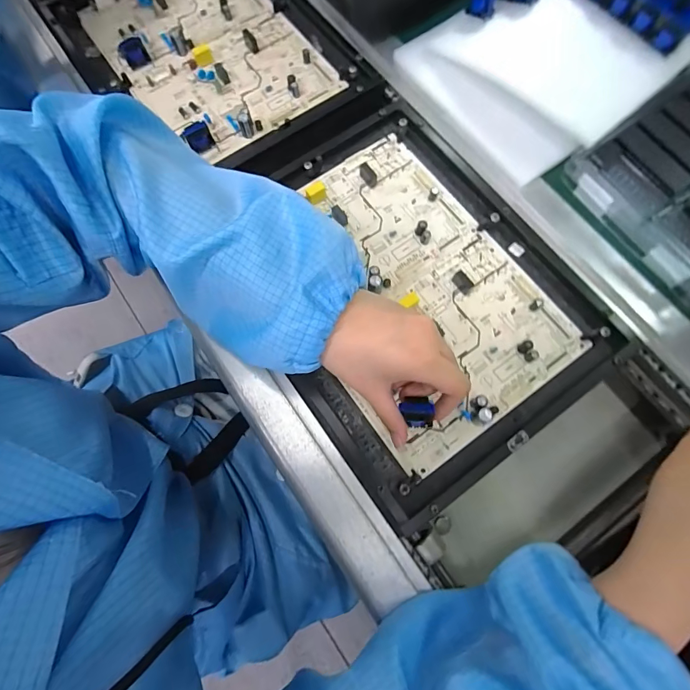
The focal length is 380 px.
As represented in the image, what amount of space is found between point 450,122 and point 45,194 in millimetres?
366

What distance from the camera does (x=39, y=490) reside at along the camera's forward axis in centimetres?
18.4

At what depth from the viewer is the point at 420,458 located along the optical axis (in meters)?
0.316

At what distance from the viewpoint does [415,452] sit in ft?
1.040

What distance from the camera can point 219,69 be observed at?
42.6 centimetres

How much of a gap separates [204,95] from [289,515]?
492 millimetres

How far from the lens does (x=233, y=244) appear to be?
24.3 centimetres

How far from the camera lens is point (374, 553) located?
0.287 meters

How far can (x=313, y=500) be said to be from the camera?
0.301 metres

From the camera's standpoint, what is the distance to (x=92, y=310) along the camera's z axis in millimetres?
1173

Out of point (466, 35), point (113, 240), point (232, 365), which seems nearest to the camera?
point (113, 240)

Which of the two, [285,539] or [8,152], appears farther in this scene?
[285,539]

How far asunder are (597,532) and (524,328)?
0.203 meters

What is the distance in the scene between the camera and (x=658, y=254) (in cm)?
33.0

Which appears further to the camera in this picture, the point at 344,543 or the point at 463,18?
the point at 463,18

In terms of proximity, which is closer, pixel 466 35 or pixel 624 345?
pixel 624 345

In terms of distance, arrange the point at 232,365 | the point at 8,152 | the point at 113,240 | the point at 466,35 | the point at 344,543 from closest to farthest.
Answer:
the point at 8,152
the point at 113,240
the point at 344,543
the point at 232,365
the point at 466,35

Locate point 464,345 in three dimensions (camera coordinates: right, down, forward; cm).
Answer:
(10.7, 0.0, 34.1)

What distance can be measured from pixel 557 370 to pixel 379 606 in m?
0.239

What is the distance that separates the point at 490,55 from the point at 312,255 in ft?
1.057

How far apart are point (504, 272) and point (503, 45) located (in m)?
0.227

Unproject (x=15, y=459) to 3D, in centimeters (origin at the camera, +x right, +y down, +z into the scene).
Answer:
(-15.6, 5.4, 18.0)

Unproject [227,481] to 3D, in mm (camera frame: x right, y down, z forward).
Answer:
(-134, 155, 432)
